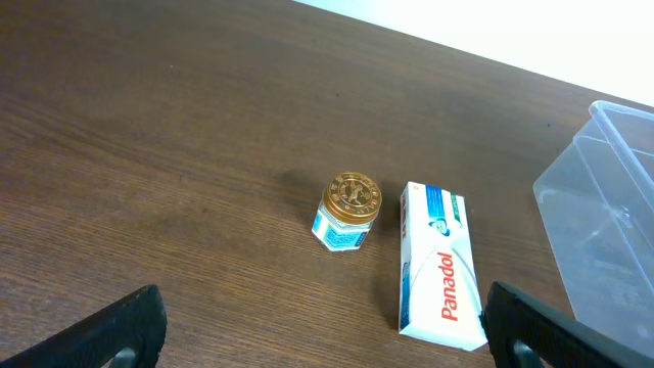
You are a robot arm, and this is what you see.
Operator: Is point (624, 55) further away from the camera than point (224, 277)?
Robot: Yes.
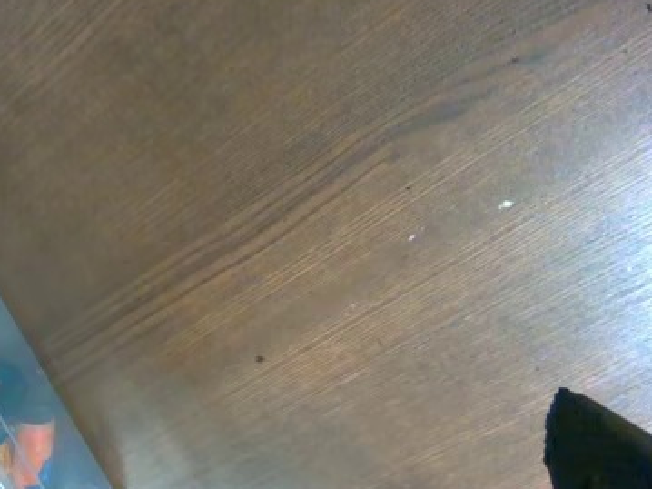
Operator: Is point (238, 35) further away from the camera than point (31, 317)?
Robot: No.
